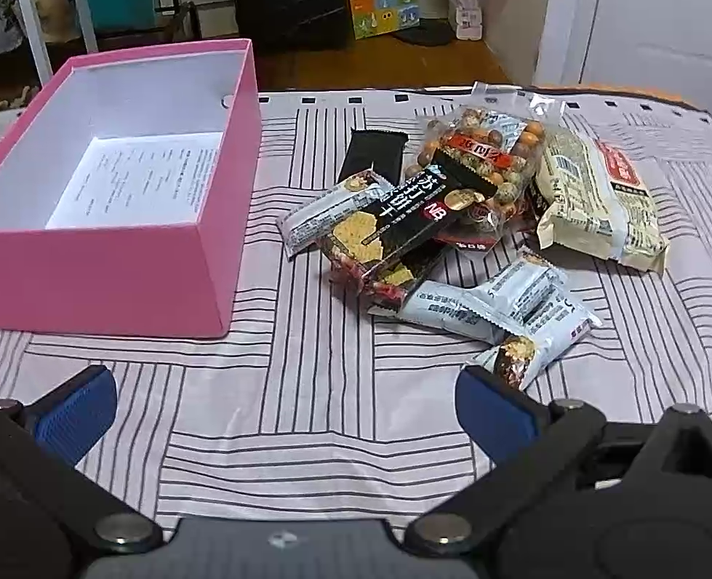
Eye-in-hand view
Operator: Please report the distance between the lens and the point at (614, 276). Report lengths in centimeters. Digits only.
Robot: 43.3
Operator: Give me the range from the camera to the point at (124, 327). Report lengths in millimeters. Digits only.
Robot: 375
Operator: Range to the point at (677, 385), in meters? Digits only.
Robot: 0.359
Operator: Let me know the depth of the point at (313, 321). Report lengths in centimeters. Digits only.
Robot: 40.1
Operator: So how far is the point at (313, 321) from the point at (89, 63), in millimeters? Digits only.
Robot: 370
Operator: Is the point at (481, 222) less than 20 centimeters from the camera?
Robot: No
